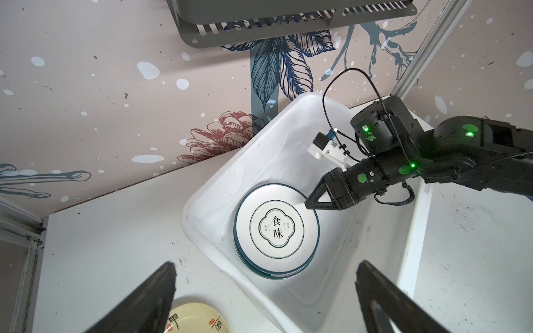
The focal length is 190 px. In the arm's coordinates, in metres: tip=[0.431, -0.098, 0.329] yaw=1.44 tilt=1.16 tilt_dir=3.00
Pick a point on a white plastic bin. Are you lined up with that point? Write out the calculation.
White plastic bin: at (311, 302)
Where the gripper would land if lowered vertically: (257, 305)
Error right in the image: about 0.102 m
Error up in the image: about 0.013 m
Image right, in the arm's axes = (cos(yaw), sin(yaw)) = (cos(1.44), sin(1.44)) = (0.130, 0.991)
Image up, in the arm's axes = (-sin(yaw), cos(yaw)) = (-0.991, 0.130)
Move = error right * image right + error up * image up = 0.102 * (0.130, 0.991) + 0.013 * (-0.991, 0.130) = (0.000, 0.103) m
Target = tip + move = (0.431, -0.098) + (0.000, 0.103) = (0.431, 0.005) m
Distance to move = sqrt(0.000^2 + 0.103^2) = 0.103 m
Lined up (within 0.02 m)? 0.103 >= 0.02, so no
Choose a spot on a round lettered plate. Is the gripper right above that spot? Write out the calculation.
Round lettered plate: at (276, 229)
Where the gripper would land if lowered vertically: (257, 305)
Error right in the image: about 0.040 m
Error up in the image: about 0.132 m
Image right, in the arm's axes = (cos(yaw), sin(yaw)) = (cos(1.44), sin(1.44)) = (0.130, 0.991)
Image up, in the arm's axes = (-sin(yaw), cos(yaw)) = (-0.991, 0.130)
Move = error right * image right + error up * image up = 0.040 * (0.130, 0.991) + 0.132 * (-0.991, 0.130) = (-0.126, 0.057) m
Target = tip + move = (0.431, -0.098) + (-0.126, 0.057) = (0.305, -0.041) m
Distance to move = sqrt((-0.126)^2 + 0.057^2) = 0.138 m
Lined up (within 0.02 m)? 0.138 >= 0.02, so no
